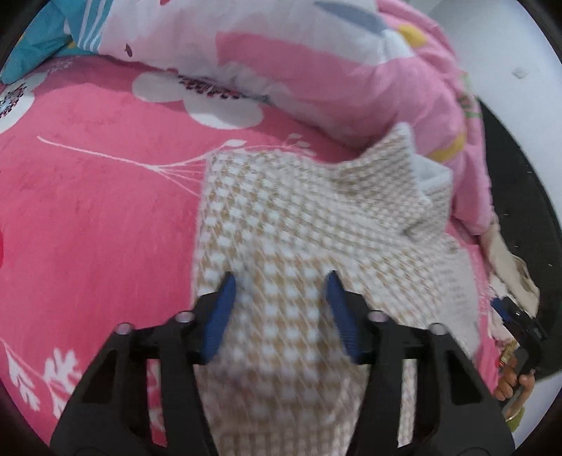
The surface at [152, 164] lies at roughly 0.162 metres from the camera.
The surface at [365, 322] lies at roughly 0.075 metres from the camera.
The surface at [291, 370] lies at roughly 0.097 metres from the camera.
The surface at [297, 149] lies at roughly 0.254 metres from the camera.
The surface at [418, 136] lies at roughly 0.267 metres from the camera.
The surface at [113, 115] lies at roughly 0.163 metres from the camera.
